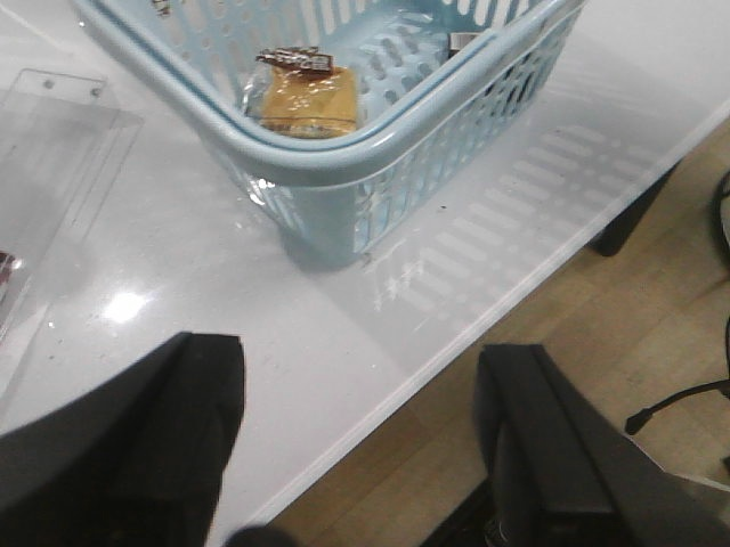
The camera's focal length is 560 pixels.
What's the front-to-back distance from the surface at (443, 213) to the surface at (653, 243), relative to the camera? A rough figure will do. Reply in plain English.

Roughly 29 inches.

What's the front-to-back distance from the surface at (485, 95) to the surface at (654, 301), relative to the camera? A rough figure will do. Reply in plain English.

Roughly 30 inches.

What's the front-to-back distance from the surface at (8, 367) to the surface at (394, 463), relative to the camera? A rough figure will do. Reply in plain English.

Roughly 25 inches.

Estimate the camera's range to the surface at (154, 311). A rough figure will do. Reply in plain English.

Around 16 inches.

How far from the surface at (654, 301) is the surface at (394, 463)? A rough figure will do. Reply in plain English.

24 inches or so.

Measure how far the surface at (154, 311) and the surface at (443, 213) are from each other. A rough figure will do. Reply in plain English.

Approximately 9 inches.

